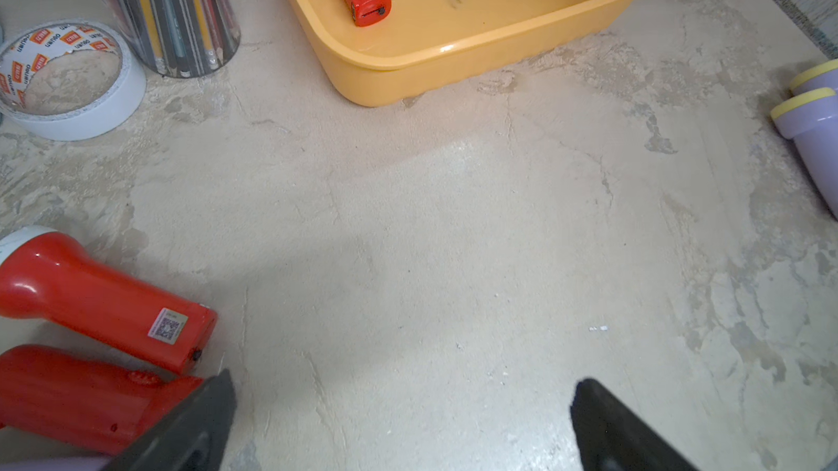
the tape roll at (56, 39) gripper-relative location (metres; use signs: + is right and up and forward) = -0.279, +0.068, +0.240
